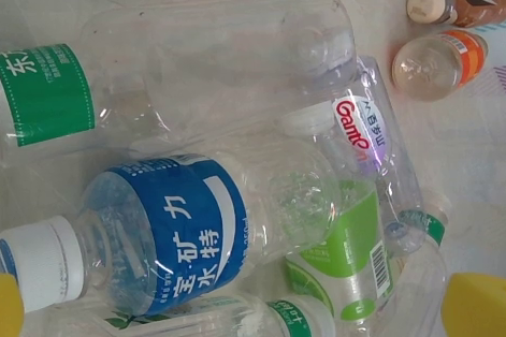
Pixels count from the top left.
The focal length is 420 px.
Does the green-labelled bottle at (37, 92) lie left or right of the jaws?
Left, I think.
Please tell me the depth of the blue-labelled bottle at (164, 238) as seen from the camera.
153 mm or so.
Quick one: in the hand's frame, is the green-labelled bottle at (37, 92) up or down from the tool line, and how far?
Move 25 mm up.
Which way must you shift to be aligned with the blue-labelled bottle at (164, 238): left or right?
Left, that's it.
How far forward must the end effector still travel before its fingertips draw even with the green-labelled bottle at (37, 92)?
Something like 63 mm.
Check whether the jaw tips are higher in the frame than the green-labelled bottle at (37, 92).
No.
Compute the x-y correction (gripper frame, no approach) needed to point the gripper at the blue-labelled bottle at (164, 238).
The gripper should go 24 mm left and 28 mm down.
